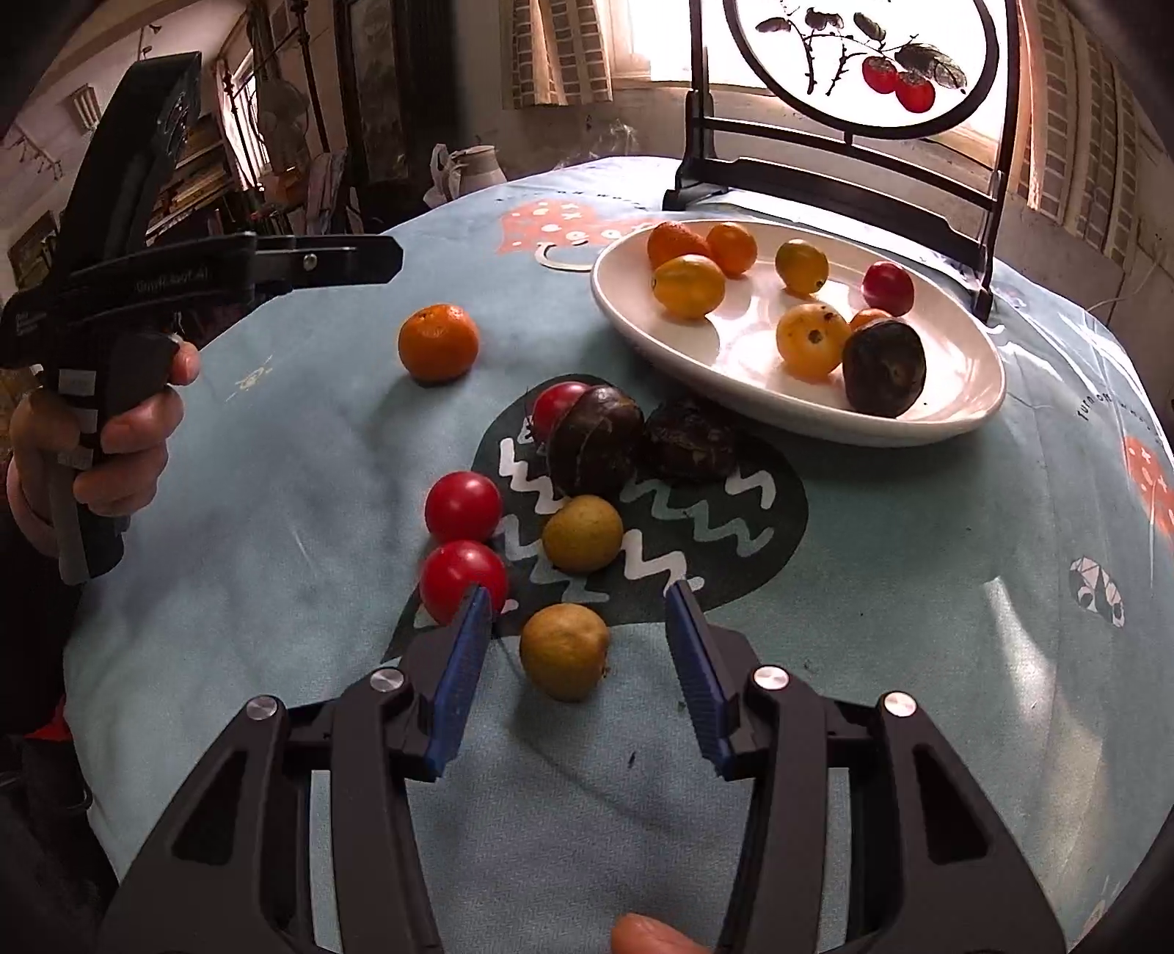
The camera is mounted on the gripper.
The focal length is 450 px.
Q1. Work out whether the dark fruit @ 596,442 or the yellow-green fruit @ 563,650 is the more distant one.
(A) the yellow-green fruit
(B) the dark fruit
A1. B

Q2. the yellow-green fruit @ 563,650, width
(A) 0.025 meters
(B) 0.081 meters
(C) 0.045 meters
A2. A

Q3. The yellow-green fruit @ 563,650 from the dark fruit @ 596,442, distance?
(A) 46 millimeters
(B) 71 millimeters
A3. B

